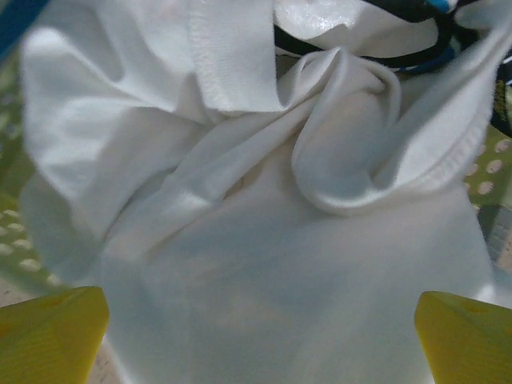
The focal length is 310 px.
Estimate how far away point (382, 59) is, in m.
0.13
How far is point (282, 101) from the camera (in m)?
0.12
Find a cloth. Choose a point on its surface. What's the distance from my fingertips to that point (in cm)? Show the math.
Where the fingertips would meet: at (260, 305), depth ≈ 9.3 cm
Cloth: at (264, 222), depth ≈ 12.8 cm
Ahead = object depth - fingertip depth = 12.8 - 9.3 = 3.5 cm
Right of the fingertips ≈ 0.2 cm
Down from the fingertips ≈ -2.2 cm
Straight-line distance = sqrt(ahead^2 + right^2 + down^2) = sqrt(3.5^2 + 0.2^2 + (-2.2)^2) = 4.1 cm
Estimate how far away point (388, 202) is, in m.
0.12
